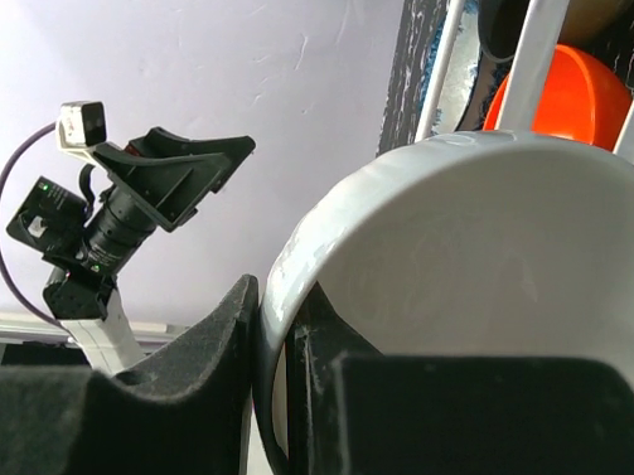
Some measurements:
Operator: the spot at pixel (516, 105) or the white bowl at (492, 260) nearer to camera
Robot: white bowl at (492, 260)
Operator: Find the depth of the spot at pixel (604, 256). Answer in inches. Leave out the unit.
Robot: 5.7
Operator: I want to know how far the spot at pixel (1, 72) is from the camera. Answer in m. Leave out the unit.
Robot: 0.776
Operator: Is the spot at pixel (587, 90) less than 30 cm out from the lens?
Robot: Yes
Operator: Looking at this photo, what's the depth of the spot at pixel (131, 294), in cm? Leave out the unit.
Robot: 97.0
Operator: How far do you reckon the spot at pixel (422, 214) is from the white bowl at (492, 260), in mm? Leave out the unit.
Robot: 29
